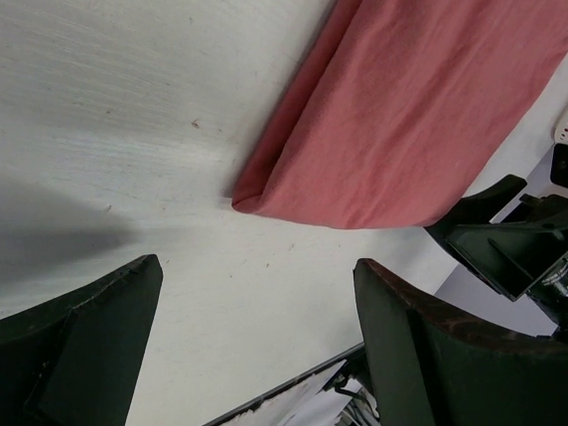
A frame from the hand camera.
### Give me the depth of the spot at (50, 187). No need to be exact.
0.12 meters

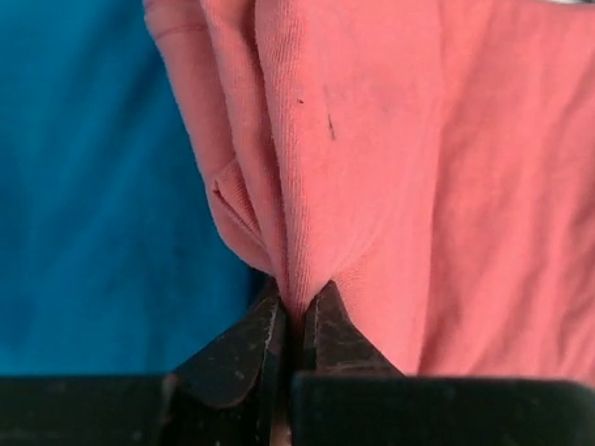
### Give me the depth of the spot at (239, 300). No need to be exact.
0.19 meters

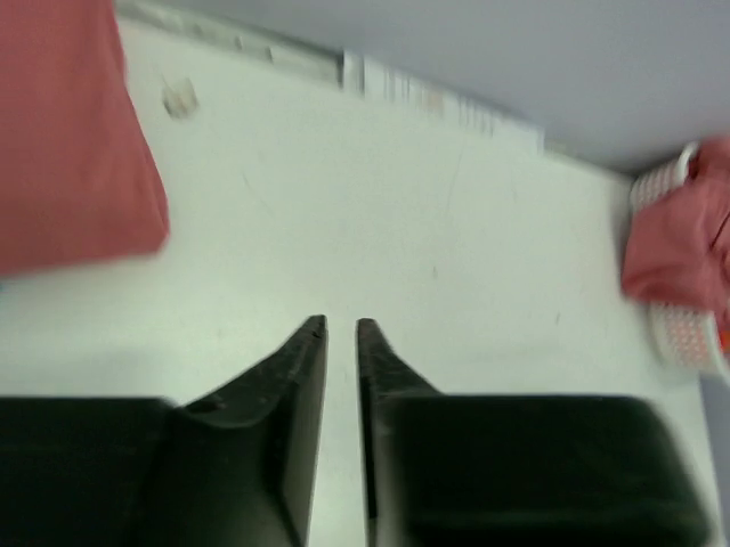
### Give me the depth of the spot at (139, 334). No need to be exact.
0.29 meters

